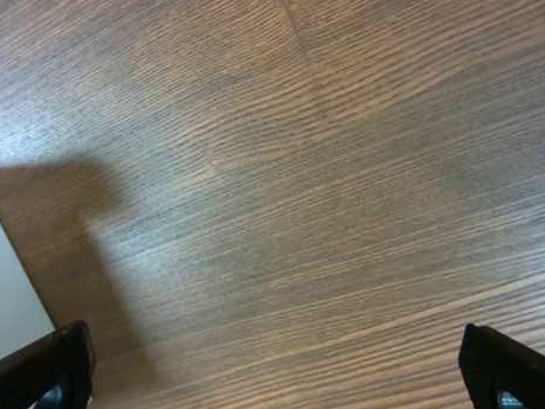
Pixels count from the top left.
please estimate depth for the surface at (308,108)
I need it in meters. about 0.217 m
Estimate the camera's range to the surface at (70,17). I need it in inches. about 9.2 in
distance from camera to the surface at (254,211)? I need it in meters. about 0.236 m
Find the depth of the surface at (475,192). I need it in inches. about 8.2 in
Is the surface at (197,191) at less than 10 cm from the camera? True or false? false
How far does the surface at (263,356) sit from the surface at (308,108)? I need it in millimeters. about 162 mm
